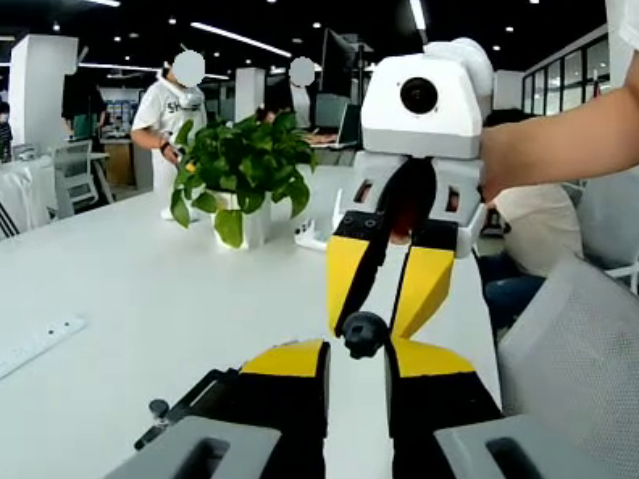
From the lens, the dark rubber stopper at (x=365, y=333) is about 119 millimetres away.
To fit around the dark rubber stopper at (x=365, y=333), the fingers should spread 17 millimetres.
